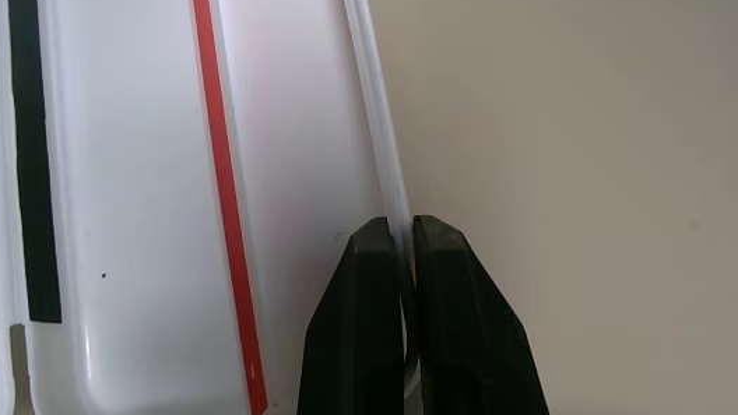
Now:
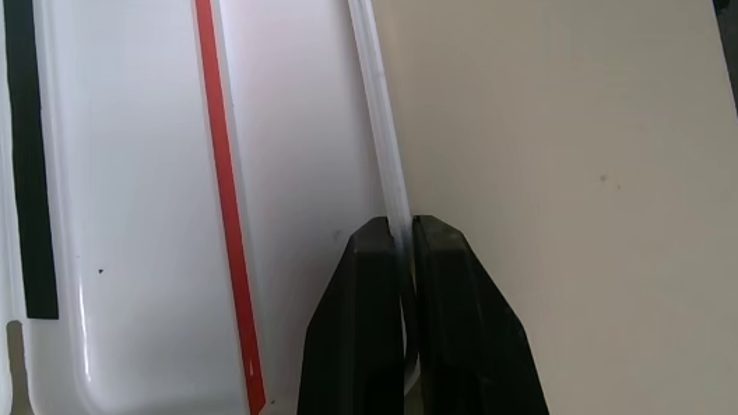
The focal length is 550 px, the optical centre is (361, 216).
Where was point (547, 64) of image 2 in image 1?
[628, 109]
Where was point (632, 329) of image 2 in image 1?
[712, 362]
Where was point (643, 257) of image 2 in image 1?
[722, 294]
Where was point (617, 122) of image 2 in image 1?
[695, 165]
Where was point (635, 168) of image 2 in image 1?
[713, 209]
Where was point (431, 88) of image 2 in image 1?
[517, 131]
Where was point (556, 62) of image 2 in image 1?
[637, 107]
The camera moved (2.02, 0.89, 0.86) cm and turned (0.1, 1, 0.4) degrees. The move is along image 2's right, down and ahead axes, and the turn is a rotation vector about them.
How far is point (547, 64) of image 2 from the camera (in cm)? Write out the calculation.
In image 1: (628, 109)
Lens distortion: small
Corrected for the turn = (628, 109) rotated by (-0.1, -1, -0.4) degrees = (615, 109)
Shift in x = 615 - 547 = 68 px
Pixels from centre = 615 - 361 = 254 px
Depth = (focal length * move right - pixels from centre * move ahead) / shift = (550 * 2.02 - 254 * 0.86) / 68 = (1111 - 218.44) / 68 = 892.56 / 68 = 13.1 cm
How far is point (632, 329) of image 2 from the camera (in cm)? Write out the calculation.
In image 1: (712, 362)
Lens distortion: small
Corrected for the turn = (712, 362) rotated by (-0.1, -1, -0.4) degrees = (700, 359)
Shift in x = 700 - 632 = 68 px
Pixels from centre = 700 - 361 = 339 px
Depth = (focal length * move right - pixels from centre * move ahead) / shift = (550 * 2.02 - 339 * 0.86) / 68 = (1111 - 291.54) / 68 = 819.46 / 68 = 12.1 cm
